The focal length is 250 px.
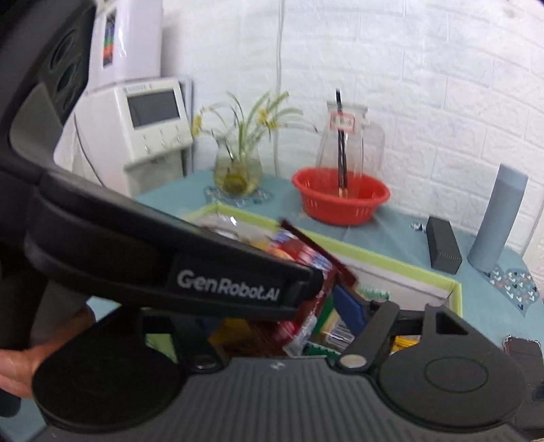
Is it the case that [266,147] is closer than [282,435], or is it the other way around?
[282,435]

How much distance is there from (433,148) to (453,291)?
1.201ft

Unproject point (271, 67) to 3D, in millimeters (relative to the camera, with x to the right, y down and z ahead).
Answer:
(-21, -383, 521)

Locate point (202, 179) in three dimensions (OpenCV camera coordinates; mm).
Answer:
(-202, -124, 630)

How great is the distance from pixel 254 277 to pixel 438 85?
0.53 m

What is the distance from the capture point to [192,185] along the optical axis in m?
0.59

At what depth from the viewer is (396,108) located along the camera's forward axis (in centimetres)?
43.8

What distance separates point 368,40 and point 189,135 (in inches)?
21.79

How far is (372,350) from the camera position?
0.06 meters

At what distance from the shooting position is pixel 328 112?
1.413ft

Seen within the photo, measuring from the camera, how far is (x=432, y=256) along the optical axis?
35.8cm

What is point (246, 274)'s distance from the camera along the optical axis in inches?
2.56

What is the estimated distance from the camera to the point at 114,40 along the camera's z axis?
436mm

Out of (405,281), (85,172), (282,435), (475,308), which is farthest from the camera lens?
(85,172)

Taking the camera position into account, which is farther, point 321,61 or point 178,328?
point 321,61

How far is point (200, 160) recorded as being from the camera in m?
0.75

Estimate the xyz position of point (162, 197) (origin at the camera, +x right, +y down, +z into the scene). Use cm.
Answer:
(-26.7, -6.7, 52.6)

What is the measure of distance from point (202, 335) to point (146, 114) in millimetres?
679

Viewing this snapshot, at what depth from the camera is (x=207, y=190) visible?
1.845ft

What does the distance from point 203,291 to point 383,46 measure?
55.3cm

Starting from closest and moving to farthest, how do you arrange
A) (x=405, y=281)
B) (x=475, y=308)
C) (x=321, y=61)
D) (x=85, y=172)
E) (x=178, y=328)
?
(x=178, y=328) → (x=405, y=281) → (x=475, y=308) → (x=321, y=61) → (x=85, y=172)

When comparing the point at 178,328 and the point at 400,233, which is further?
the point at 400,233

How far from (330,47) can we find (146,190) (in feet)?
2.05
